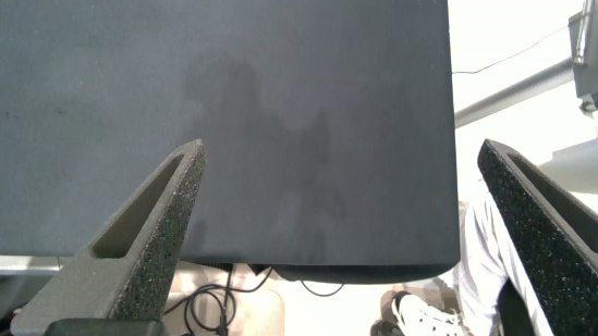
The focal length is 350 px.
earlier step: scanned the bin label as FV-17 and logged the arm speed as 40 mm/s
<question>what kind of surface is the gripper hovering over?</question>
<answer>it's over a flat, dark surface that looks like a tabletop or mat with nothing on it.</answer>
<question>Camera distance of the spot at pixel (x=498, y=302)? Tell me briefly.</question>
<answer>Looking through the camera, the spot at pixel (x=498, y=302) is about 78.2 cm away.</answer>
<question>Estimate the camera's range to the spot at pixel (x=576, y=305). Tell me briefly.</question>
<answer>The estimated depth of the spot at pixel (x=576, y=305) from the camera is 7.6 cm.</answer>
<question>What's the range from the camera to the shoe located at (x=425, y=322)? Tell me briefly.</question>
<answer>The shoe located at (x=425, y=322) appears at a camera distance of 98.8 cm.</answer>
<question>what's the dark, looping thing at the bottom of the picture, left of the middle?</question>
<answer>it's a black cable lying in loops.</answer>
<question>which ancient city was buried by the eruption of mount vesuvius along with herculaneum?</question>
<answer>pompeii</answer>
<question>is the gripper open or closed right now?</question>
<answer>it's open</answer>
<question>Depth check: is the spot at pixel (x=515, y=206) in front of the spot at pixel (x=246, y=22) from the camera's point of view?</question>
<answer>yes</answer>
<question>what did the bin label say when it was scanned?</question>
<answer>FV-17</answer>
